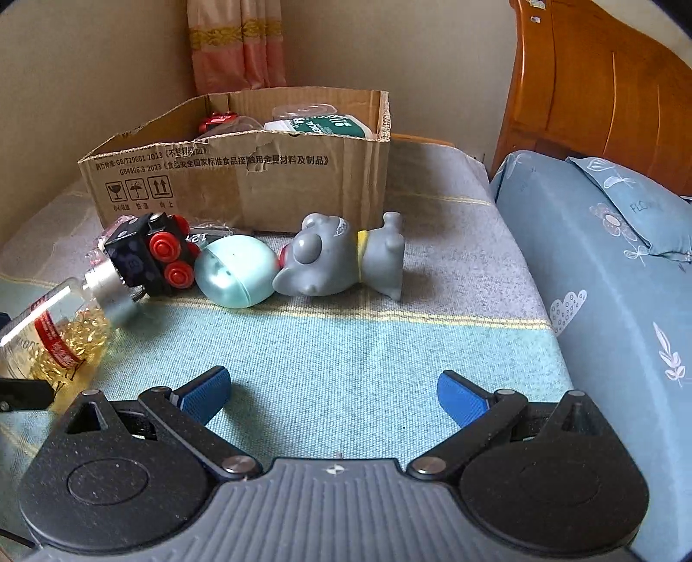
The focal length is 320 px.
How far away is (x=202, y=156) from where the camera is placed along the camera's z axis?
0.613 ft

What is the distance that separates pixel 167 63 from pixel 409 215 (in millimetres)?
734

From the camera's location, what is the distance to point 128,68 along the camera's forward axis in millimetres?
421

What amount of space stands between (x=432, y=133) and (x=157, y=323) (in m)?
1.089

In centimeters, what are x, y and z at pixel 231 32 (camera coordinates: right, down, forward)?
(-24.4, -61.1, 52.1)

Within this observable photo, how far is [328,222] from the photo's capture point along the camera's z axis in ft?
0.575

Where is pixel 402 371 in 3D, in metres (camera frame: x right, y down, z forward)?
(0.033, 0.038, 0.159)

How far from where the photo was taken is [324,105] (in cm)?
34.1

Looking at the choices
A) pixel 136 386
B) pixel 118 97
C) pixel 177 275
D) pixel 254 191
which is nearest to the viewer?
pixel 136 386

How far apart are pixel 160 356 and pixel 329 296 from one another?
0.106 meters

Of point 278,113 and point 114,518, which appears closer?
point 114,518

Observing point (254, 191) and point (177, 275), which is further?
point (254, 191)

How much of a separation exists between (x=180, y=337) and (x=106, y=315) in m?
0.047

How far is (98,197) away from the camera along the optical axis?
21.2 cm

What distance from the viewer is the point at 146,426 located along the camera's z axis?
0.258 ft

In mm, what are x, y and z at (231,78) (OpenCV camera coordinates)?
(-262, -539, 628)

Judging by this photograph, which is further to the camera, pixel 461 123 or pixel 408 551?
pixel 461 123

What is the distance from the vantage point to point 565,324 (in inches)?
19.32

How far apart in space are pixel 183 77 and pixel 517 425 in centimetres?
93.5

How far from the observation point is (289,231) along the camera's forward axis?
22.8cm

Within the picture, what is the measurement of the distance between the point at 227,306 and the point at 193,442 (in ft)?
0.404

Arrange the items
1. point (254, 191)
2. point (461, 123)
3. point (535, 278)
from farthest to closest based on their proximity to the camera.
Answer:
point (461, 123) → point (535, 278) → point (254, 191)

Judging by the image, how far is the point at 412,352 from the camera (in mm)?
167
